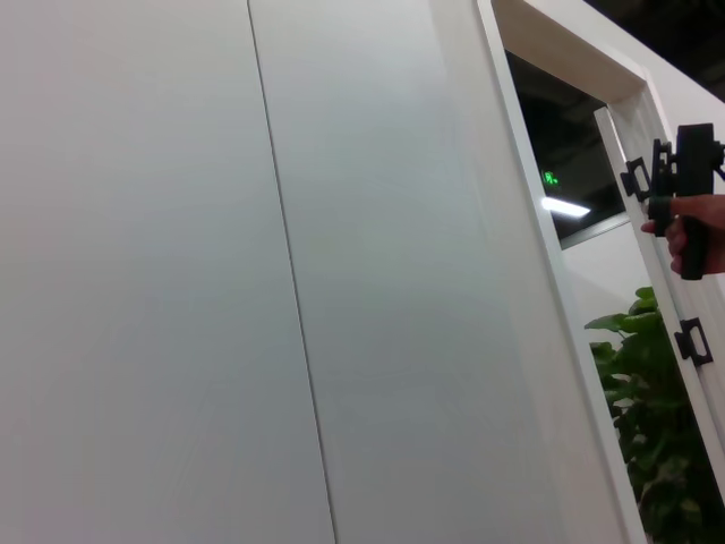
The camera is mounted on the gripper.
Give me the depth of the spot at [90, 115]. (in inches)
26.8 inches.
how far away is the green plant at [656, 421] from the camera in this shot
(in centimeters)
It's roughly 350.8 centimeters from the lens.
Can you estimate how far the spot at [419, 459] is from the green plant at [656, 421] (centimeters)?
Looks like 301.5 centimeters.
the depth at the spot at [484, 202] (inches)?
49.3 inches, roughly.
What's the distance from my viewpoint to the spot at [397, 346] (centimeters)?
Estimated at 92.0 centimeters.
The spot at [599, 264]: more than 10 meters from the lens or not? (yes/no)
No
